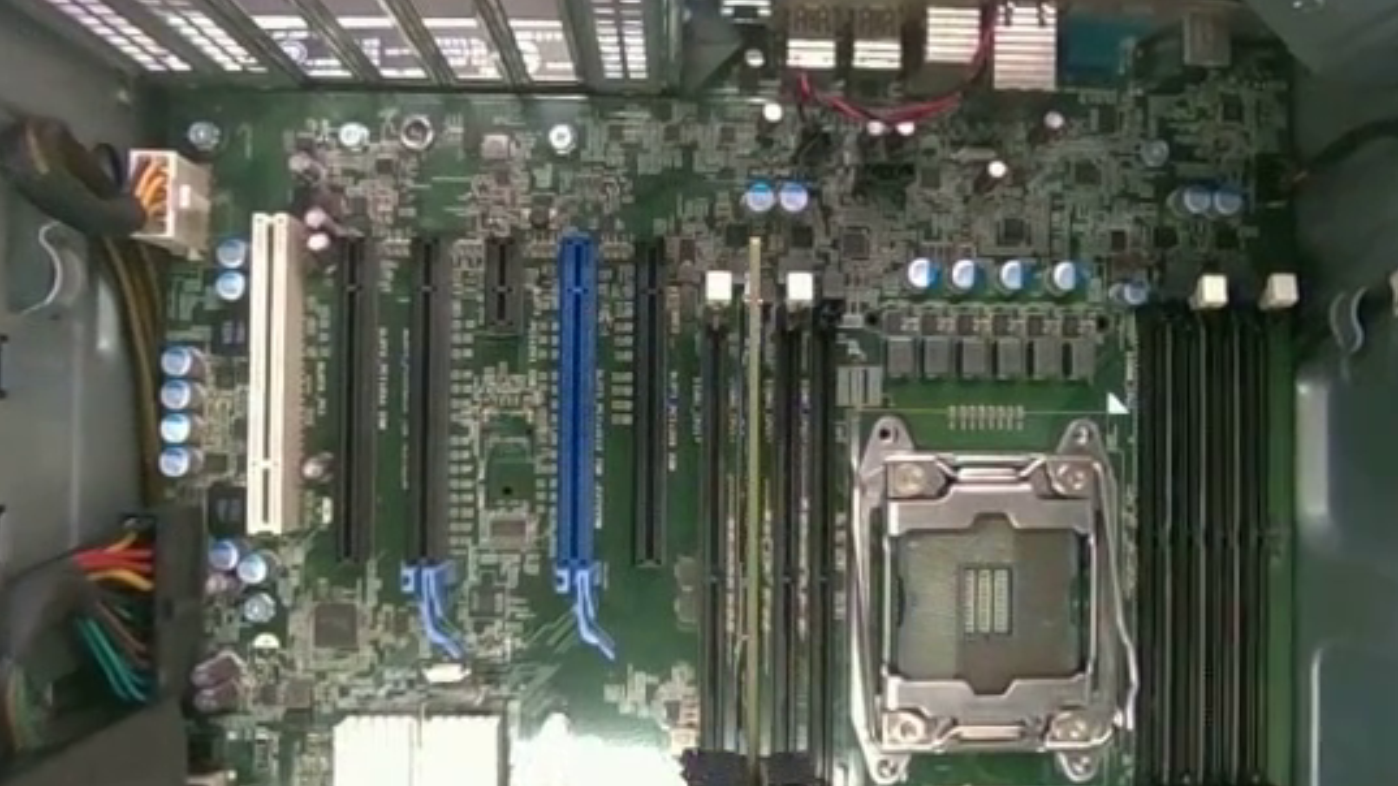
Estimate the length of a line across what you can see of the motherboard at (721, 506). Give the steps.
Actual size ~ 30.3 cm
Endpoints: (209, 510), (1287, 502)
Size in pixels = sqrt((1287 - 209)**2 + (510 - 502)**2) = 1078 px
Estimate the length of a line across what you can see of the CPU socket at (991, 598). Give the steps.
Actual size ~ 8.3 cm
Endpoints: (991, 454), (991, 750)
Size in pixels = 750 - 454 = 296 px
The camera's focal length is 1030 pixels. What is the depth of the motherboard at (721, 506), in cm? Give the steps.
Distance = focal length * actual size / size in pixels = 1030 * 30.3 / 1078 = 29.0 cm
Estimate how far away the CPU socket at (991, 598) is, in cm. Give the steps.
Distance = focal length * actual size / size in pixels = 1030 * 8.3 / 296 = 28.9 cm
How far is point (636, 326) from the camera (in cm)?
28.8
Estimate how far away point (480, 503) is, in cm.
28.6
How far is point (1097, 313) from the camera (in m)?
0.293
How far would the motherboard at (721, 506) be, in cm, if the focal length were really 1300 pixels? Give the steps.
Distance = focal length * actual size / size in pixels = 1300 * 30.3 / 1078 = 36.5 cm
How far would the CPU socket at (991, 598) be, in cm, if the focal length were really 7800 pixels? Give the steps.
Distance = focal length * actual size / size in pixels = 7800 * 8.3 / 296 = 218.7 cm
